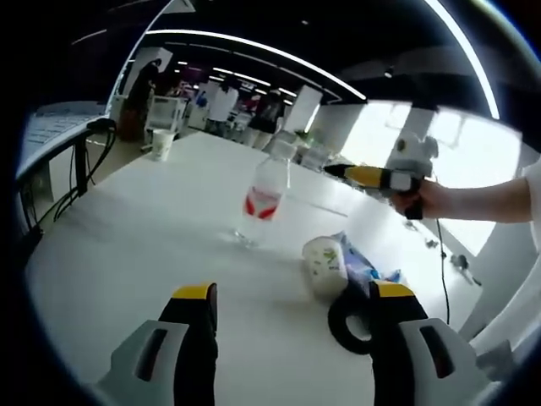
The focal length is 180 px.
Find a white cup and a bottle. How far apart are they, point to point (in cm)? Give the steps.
White cup: pixel (162, 139), depth ≈ 38.3 cm
Bottle: pixel (267, 189), depth ≈ 24.7 cm
Gap across the image ≈ 36.1 cm
Depth gap = 38.3 − 24.7 = 13.6 cm
Distance = √(gap across the image² + depth gap²) = √(36.1² + 13.6²) = 38.6 cm
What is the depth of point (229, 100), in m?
2.290
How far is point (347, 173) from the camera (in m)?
0.222
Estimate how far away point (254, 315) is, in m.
0.188
